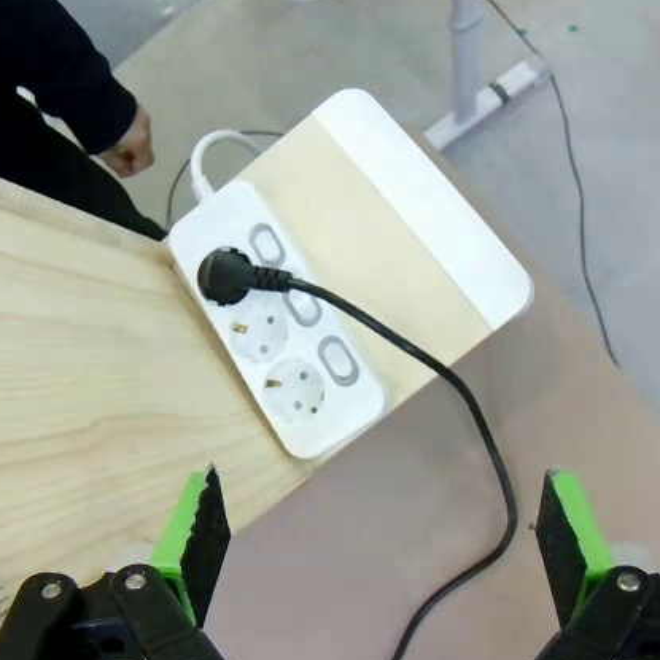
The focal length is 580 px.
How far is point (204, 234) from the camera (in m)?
0.363
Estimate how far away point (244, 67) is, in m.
1.473
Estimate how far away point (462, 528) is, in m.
0.406
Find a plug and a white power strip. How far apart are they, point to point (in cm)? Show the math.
Plug: pixel (226, 275), depth ≈ 33.9 cm
White power strip: pixel (312, 384), depth ≈ 34.2 cm
Gap across the image ≈ 8.3 cm
Depth gap = 34.2 − 33.9 = 0.3 cm
Total distance = √(gap across the image² + depth gap²) = √(8.3² + 0.3²) = 8.3 cm
